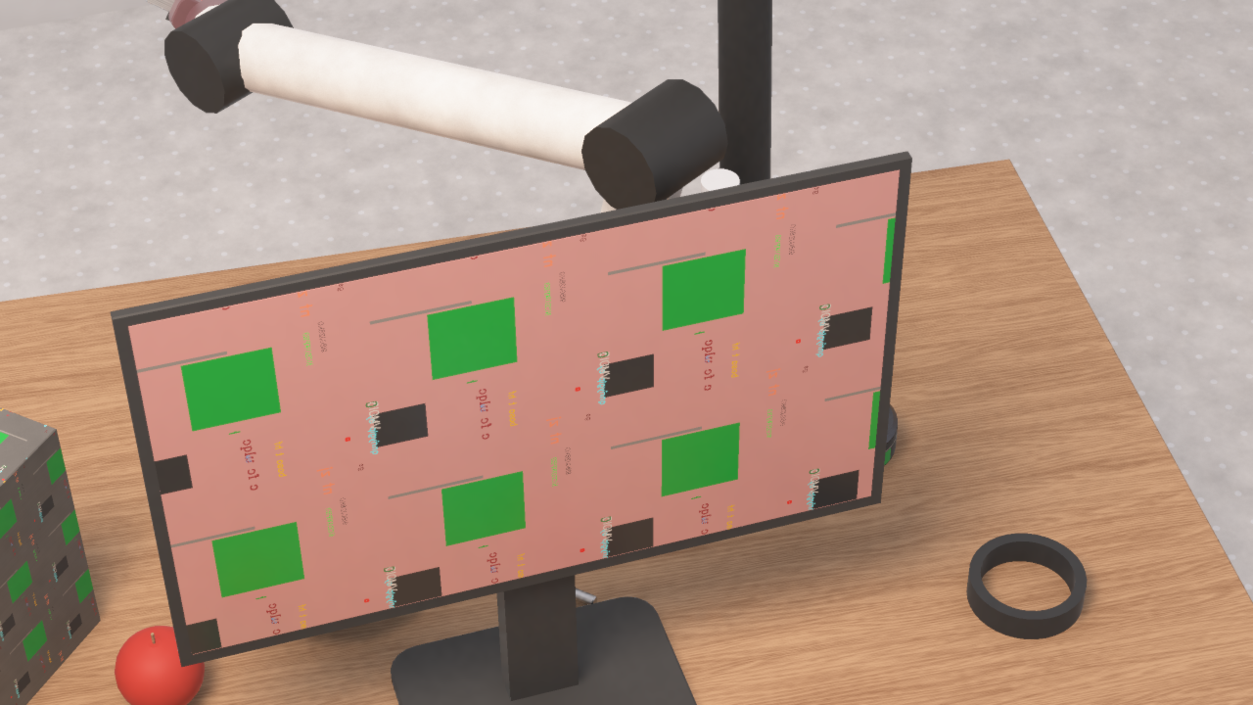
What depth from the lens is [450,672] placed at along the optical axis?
1.891m

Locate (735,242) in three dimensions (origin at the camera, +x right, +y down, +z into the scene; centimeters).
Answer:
(7.3, -7.4, 161.3)

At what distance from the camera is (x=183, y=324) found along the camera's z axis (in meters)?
1.515

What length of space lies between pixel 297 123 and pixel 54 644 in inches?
79.29

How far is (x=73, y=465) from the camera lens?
6.821 feet

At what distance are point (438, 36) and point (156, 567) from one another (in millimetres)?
2123

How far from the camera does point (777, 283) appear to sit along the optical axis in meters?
1.649

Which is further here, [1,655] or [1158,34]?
[1158,34]

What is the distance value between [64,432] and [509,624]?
522 millimetres

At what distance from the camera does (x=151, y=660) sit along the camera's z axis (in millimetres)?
1836

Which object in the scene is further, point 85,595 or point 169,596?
point 85,595

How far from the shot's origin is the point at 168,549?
163.9 centimetres

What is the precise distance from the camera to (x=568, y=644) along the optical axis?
72.66 inches

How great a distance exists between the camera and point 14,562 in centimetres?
180.4

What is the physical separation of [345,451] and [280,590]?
13.3 cm

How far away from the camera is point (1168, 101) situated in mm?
3844

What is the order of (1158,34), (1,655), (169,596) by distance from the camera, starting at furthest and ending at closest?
(1158,34), (1,655), (169,596)

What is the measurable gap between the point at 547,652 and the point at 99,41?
2.411m

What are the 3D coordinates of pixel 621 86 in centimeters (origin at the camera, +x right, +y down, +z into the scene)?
(-0.9, -42.9, 388.4)

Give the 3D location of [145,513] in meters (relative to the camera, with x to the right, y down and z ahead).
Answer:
(-0.407, 0.136, 2.036)

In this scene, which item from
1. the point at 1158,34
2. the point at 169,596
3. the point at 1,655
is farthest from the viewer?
the point at 1158,34

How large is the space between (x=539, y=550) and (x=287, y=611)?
187mm
